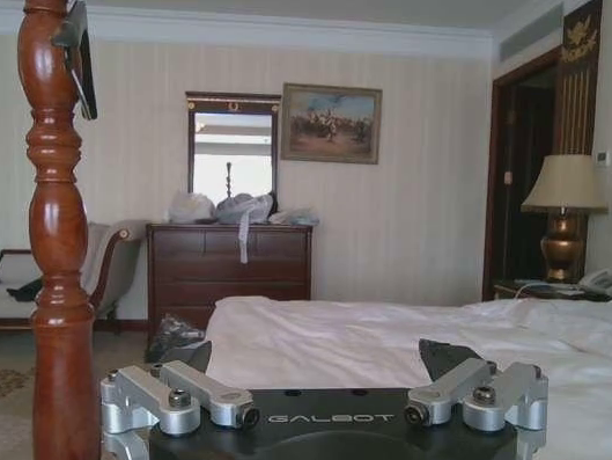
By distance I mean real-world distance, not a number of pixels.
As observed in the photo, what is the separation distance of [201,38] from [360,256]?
2.162m

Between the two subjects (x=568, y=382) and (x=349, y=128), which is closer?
(x=568, y=382)

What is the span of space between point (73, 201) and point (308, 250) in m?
2.683

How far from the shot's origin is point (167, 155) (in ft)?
11.820

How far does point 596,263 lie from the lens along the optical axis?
2.695 metres

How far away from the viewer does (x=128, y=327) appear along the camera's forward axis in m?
3.566

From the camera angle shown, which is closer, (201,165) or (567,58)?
(567,58)

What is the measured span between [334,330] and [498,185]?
2.970 m

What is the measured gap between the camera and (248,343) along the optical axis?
1.242 m

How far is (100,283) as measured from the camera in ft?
9.387

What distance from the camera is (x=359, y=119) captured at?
12.423 ft

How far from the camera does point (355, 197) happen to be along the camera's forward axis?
382.1cm

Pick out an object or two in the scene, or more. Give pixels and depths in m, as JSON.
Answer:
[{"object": "post", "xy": [63, 262], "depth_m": 0.655}]

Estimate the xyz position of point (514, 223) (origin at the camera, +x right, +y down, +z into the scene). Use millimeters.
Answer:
(1696, -55, 3757)

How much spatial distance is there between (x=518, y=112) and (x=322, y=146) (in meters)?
1.604

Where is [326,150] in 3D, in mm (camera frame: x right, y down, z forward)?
(169, -651, 3763)

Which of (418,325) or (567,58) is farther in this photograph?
(567,58)

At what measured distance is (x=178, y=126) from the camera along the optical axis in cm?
360.8
